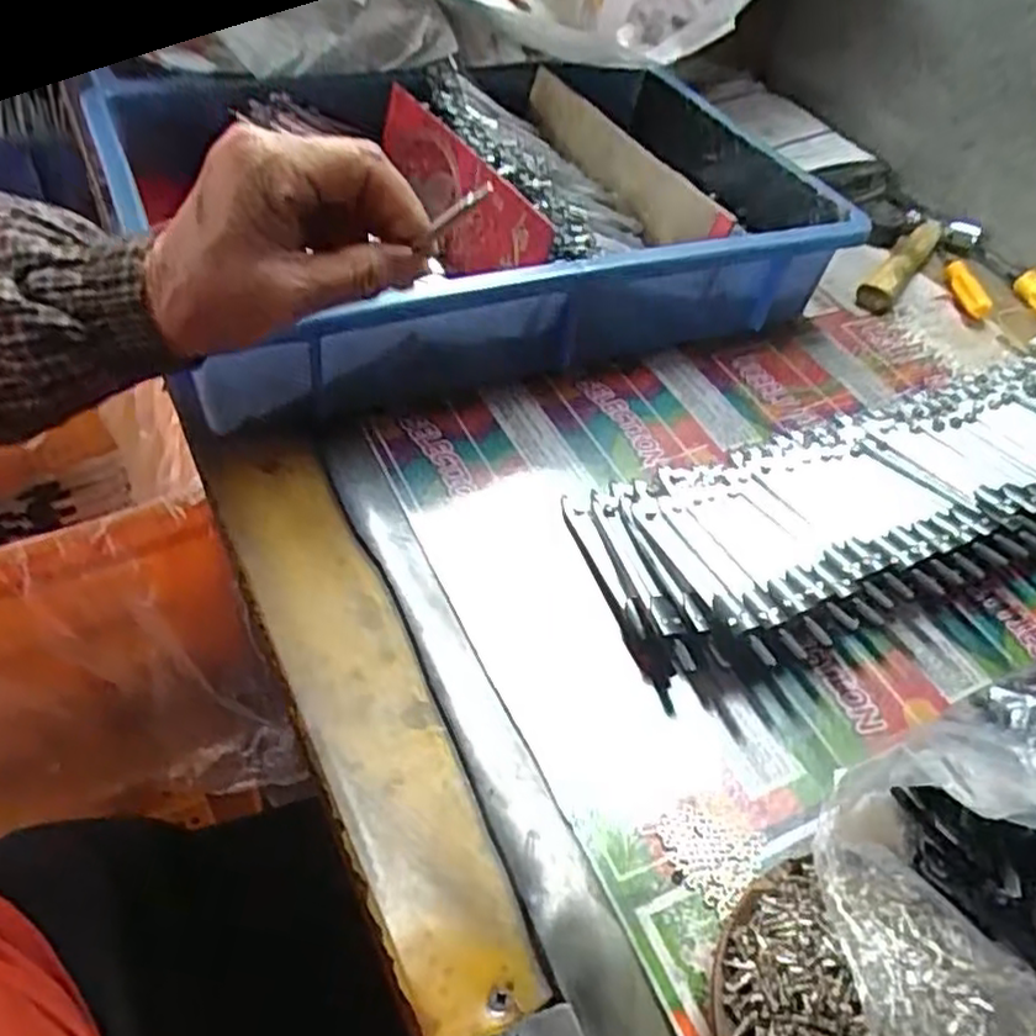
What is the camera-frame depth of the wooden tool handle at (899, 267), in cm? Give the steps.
Opposite edges: (934, 220), (865, 311)
True span across the line of sight: about 8.8 cm
Span in the image = sqrt((934 - 865)^2 + (311 - 220)^2) = 114 px
Focal length: about 840 px
Depth = focal length * true span / span in the image = 840 * 8.8 / 114 = 64.8 cm
